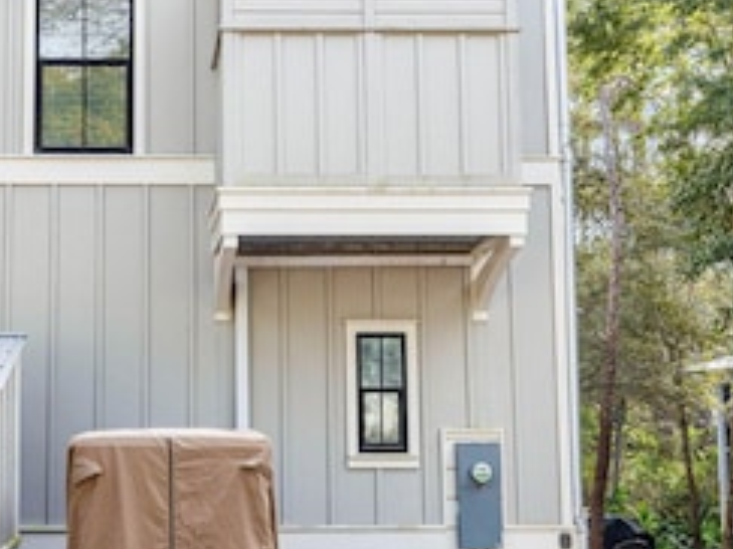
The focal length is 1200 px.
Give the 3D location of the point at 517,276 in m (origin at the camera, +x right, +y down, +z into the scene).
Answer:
(1.29, 0.01, 11.00)

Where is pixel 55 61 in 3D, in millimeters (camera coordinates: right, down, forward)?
(-2809, -1936, 10573)

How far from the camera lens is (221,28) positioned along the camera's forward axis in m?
9.53

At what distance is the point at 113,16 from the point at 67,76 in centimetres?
70

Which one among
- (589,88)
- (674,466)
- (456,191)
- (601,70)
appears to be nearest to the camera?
(456,191)

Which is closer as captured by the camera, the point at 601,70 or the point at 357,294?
the point at 357,294

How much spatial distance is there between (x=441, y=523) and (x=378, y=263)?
229cm

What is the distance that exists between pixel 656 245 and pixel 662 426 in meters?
5.73

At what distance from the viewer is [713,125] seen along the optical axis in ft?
35.8

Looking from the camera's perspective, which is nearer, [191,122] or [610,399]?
[191,122]

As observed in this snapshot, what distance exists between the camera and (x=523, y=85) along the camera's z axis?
36.6 feet

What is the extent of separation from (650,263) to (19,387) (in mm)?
12958

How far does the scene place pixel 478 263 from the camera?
10524mm

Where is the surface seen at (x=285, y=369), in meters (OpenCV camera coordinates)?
(-0.72, 0.83, 10.48)

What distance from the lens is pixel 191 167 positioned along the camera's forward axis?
10501mm

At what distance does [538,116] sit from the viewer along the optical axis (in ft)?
36.8

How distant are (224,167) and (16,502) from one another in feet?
10.6

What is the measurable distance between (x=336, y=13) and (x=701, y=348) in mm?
12182

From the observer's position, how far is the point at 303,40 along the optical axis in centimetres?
961

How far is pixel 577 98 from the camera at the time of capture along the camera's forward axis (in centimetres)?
1929

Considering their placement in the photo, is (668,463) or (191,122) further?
(668,463)

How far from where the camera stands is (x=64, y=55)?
34.8 ft

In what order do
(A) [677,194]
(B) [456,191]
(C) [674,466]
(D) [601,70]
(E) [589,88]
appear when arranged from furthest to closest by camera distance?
(C) [674,466] > (E) [589,88] > (D) [601,70] > (A) [677,194] > (B) [456,191]
